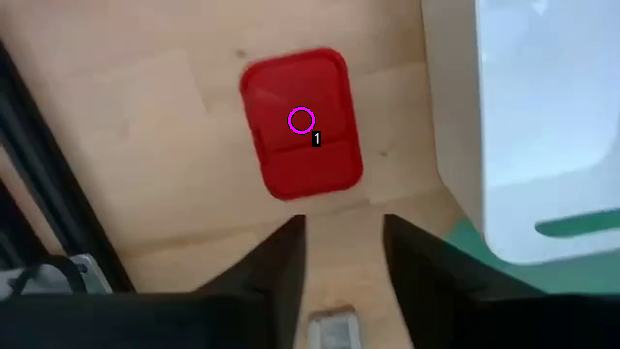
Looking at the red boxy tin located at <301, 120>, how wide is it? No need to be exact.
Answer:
Just about 5 cm.
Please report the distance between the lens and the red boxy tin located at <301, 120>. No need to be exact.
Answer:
Somewhere near 14 cm.
